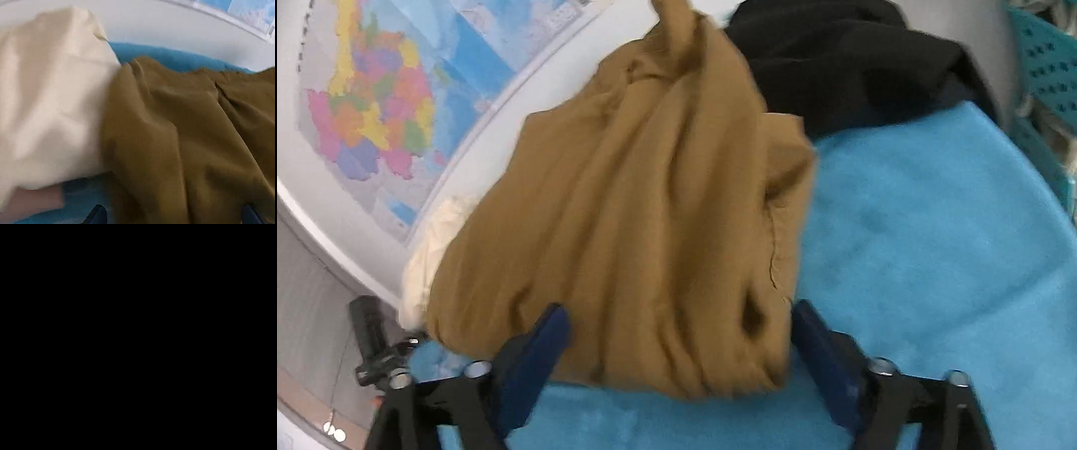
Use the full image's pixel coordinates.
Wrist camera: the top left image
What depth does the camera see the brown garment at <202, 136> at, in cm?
~11.3 centimeters
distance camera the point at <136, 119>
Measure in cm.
~11.4 centimeters
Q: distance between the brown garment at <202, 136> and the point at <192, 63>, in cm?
~27.1 centimeters
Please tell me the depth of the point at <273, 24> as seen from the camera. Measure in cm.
~33.1 centimeters
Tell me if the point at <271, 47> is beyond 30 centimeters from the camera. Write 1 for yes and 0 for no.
1
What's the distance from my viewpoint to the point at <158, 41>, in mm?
~333 millimeters
